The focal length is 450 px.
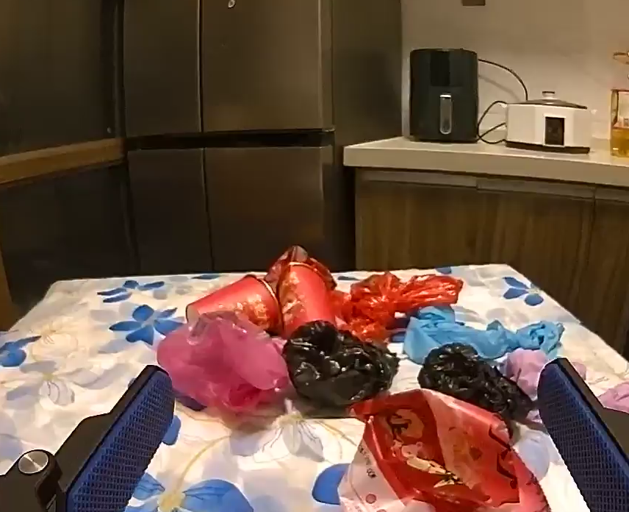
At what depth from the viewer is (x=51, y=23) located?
3.459 ft

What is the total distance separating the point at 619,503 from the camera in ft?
0.197

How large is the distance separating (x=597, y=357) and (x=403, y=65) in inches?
54.78

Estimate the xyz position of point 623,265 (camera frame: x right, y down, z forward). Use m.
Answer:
(0.746, 0.027, 0.901)

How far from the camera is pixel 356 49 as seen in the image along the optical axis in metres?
1.128

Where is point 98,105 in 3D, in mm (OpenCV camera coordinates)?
(-732, -492, 1317)

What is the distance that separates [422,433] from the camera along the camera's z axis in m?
0.253

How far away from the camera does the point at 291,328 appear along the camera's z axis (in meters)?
0.418

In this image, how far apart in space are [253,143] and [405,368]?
0.830m

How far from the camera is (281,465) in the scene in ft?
0.978

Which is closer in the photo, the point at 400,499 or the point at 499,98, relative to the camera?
the point at 400,499

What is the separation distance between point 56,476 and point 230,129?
44.42 inches

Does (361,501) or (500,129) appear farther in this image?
(500,129)

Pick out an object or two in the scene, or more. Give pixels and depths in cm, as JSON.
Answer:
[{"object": "red-printed plastic bag", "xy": [449, 504], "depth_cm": 20.0}]

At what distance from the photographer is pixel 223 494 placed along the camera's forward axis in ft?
0.868

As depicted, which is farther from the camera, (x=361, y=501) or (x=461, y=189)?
(x=461, y=189)

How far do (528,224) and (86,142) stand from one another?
4.326 ft

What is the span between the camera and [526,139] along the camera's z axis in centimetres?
114.5
